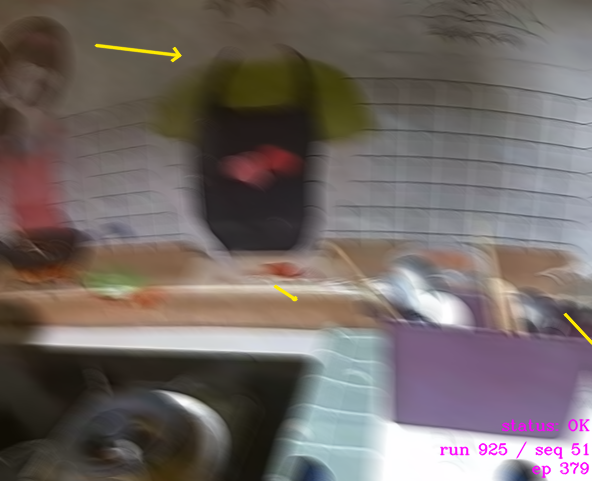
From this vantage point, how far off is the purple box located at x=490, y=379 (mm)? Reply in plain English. The distance from the camera to the purple box located at x=490, y=379 is 350 millimeters.
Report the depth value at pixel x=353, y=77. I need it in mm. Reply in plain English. Pixel x=353, y=77 has a depth from the camera of 512 millimeters.
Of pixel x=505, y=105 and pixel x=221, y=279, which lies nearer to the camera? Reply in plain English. Of the two, pixel x=505, y=105 and pixel x=221, y=279, the one nearest the camera is pixel x=505, y=105.
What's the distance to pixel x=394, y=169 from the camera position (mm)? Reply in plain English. The camera depth at pixel x=394, y=169 is 530 millimeters.
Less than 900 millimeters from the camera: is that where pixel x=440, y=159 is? yes
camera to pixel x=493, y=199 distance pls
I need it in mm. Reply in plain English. From where the picture was taken, pixel x=493, y=199 is about 511 millimeters away.
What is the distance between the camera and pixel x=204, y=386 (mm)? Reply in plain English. Seen from the camera, pixel x=204, y=386 lies at a depth of 472 millimeters.
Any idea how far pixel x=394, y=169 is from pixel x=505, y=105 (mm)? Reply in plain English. Pixel x=505, y=105 lies at a distance from pixel x=394, y=169 of about 150 millimeters.
